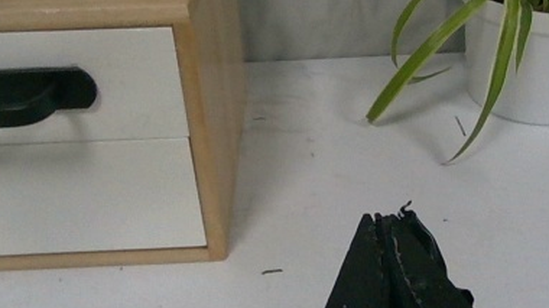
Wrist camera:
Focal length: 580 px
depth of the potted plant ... 50 cm
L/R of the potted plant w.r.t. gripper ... right
